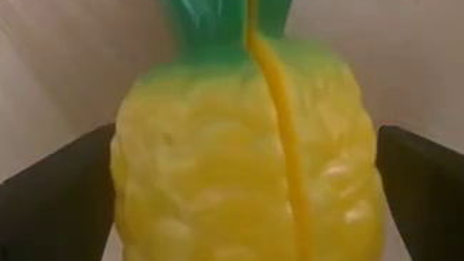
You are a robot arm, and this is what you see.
From the fingertips, the distance to the toy pineapple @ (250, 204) comes to 4 centimetres.
